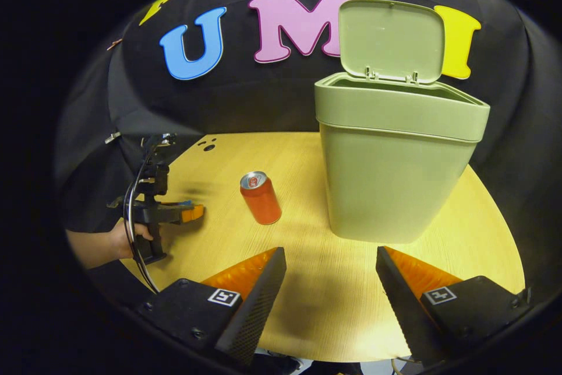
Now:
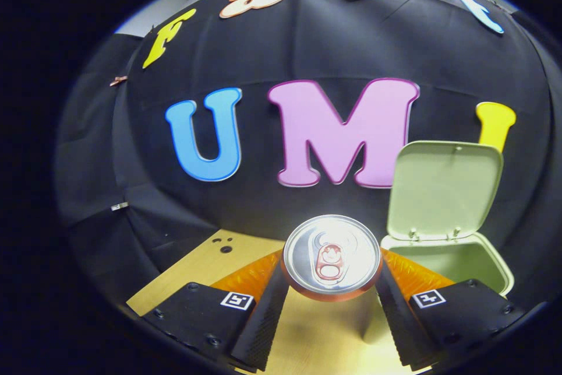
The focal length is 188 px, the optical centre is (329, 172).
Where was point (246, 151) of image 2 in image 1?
[227, 46]
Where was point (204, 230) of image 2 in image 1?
[190, 137]
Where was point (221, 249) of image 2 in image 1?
[204, 149]
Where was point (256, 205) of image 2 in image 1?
[236, 94]
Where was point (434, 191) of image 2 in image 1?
[378, 34]
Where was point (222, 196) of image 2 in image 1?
[206, 91]
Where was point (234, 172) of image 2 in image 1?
[217, 63]
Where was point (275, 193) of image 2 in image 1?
[252, 76]
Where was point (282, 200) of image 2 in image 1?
[258, 81]
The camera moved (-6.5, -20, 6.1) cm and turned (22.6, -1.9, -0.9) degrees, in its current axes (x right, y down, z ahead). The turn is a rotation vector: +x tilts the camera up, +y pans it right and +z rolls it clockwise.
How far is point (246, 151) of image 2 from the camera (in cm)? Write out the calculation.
Match in image 1: (227, 46)
Lens distortion: too large to triangulate
Depth ≈ 47.4 cm
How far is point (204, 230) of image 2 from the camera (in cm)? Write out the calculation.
Match in image 1: (190, 137)
Lens distortion: too large to triangulate
Depth ≈ 69.1 cm
